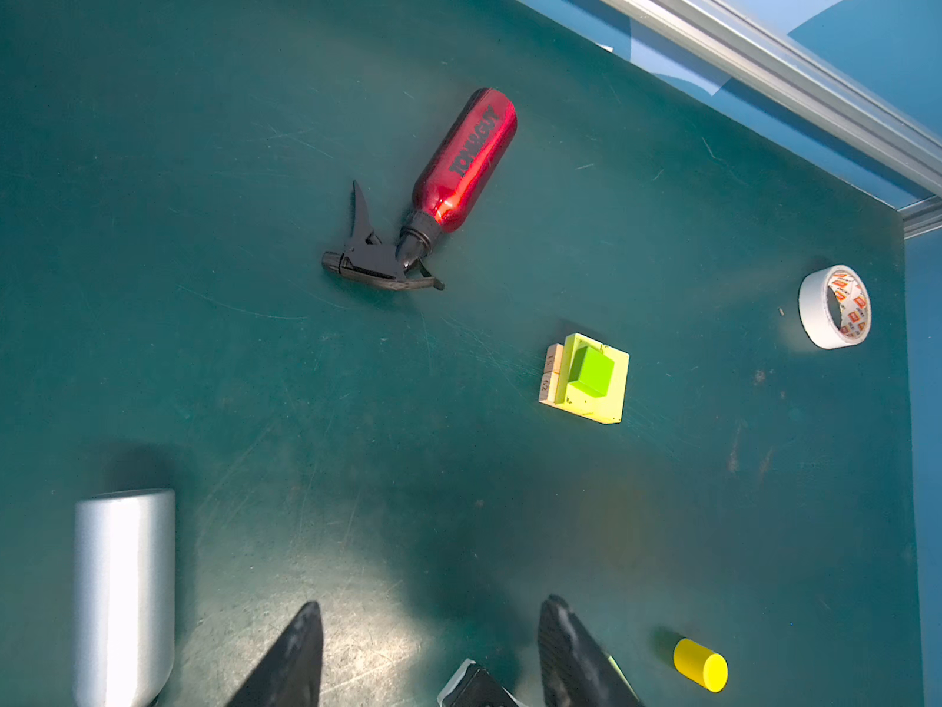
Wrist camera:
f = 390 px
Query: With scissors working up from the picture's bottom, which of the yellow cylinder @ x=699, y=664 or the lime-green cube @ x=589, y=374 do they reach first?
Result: the yellow cylinder
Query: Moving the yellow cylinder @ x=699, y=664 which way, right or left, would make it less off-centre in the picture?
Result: left
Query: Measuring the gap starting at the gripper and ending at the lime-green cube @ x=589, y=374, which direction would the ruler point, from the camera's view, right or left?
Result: right
